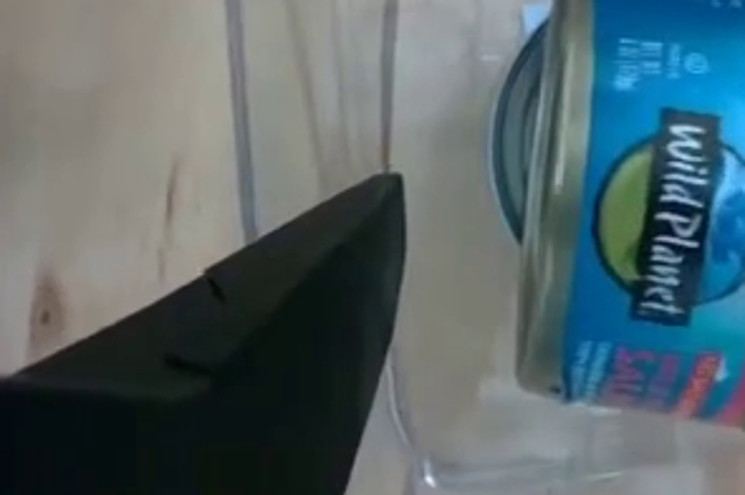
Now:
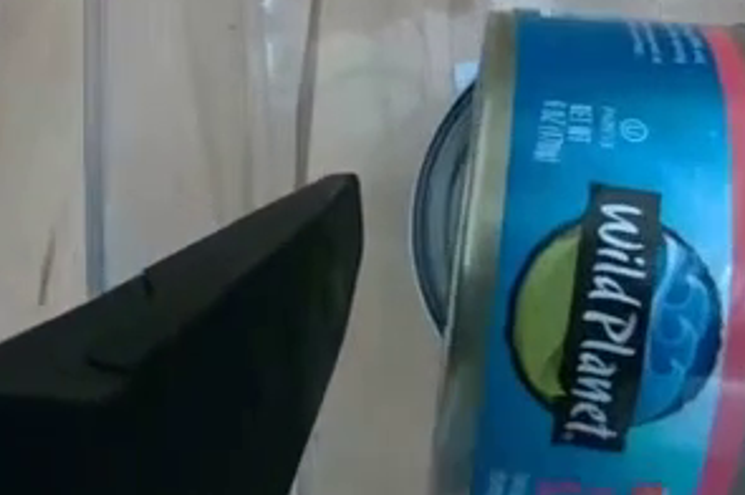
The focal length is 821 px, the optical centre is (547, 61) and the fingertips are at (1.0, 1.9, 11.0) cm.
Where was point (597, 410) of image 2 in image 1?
[666, 292]
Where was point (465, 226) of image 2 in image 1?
[551, 146]
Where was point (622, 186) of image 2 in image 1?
[688, 110]
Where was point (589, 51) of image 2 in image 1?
out of view
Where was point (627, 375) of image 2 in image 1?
[692, 262]
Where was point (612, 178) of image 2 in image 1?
[679, 103]
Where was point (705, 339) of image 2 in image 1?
out of view
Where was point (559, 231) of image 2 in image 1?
[635, 147]
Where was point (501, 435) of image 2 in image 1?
[587, 310]
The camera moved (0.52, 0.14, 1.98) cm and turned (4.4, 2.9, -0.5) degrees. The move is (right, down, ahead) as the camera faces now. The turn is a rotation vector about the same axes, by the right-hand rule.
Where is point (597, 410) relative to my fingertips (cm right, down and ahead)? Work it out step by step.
Same point in image 1: (666, 292)
Lens distortion: small
Without the rotation = (666, 292) rotated by (-4.4, -2.9, 0.5) degrees = (624, 361)
Disparity in y = 361 - 410 = -49 px
Pixels from centre = 361 - 61 = 300 px
Depth = (focal length × move down - pixels from centre × move ahead) / disparity = (821 × 0.14 - 300 × 1.98) / (-49) = (114.94 - 594) / (-49) = -479.06 / (-49) = 9.8 cm
Right of the camera = (x - centre x) × depth / focal length = (597 - 547) × 9.8 / 821 = 0.6 cm
Down from the camera = (y - centre y) × depth / focal length = (410 - 61) × 9.8 / 821 = 4.2 cm
Offset = (right, down, depth) - fingertips = (0.6, 4.2, 9.8) - (1.0, 1.9, 11.0) = (-0.4, 2.3, -1.2) cm
Between the fingers? maybe
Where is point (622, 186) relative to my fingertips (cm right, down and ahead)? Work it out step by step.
Same point in image 1: (688, 110)
Lens distortion: small
Without the rotation = (688, 110) rotated by (-4.4, -2.9, 0.5) degrees = (646, 174)
Disparity in x = 646 - 622 = 24 px
Pixels from centre = 646 - 547 = 99 px
Depth = (focal length × move right - pixels from centre × move ahead) / disparity = (821 × 0.52 - 99 × 1.98) / 24 = (426.92 - 196.02) / 24 = 230.9 / 24 = 9.6 cm
Right of the camera = (x - centre x) × depth / focal length = (622 - 547) × 9.6 / 821 = 0.9 cm
Down from the camera = (y - centre y) × depth / focal length = (186 - 61) × 9.6 / 821 = 1.5 cm
Offset = (right, down, depth) - fingertips = (0.9, 1.5, 9.6) - (1.0, 1.9, 11.0) = (-0.1, -0.4, -1.4) cm
Between the fingers? yes
